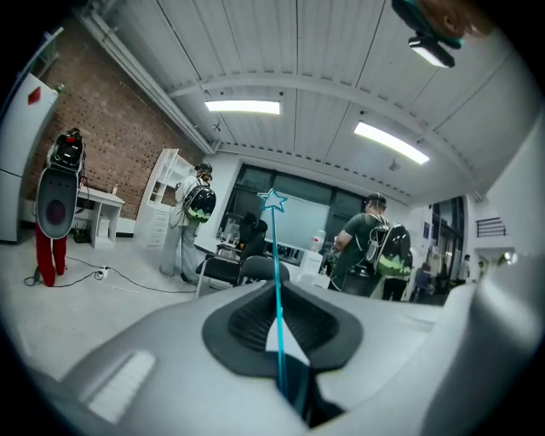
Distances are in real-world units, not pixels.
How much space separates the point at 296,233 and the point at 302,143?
2064 mm

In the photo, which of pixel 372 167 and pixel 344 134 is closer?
pixel 344 134

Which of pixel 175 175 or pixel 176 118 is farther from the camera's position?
pixel 175 175

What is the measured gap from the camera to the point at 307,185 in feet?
10.796

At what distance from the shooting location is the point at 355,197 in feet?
10.238

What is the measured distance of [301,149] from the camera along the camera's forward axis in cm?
262.5

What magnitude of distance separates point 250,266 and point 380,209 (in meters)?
1.319

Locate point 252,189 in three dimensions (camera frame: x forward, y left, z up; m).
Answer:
(3.326, 0.627, 0.748)

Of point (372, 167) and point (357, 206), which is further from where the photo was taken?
point (357, 206)

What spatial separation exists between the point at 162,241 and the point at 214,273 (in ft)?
6.037

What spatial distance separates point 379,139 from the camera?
1251mm

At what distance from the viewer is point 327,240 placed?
9.914 ft

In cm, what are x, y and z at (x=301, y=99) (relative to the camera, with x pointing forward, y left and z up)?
(143.6, -36.8, 170.2)

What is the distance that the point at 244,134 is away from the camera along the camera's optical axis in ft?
8.523

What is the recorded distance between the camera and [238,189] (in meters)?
3.390

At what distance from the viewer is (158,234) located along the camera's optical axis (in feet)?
6.292

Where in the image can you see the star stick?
[274, 256]

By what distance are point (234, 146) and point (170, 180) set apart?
1805mm
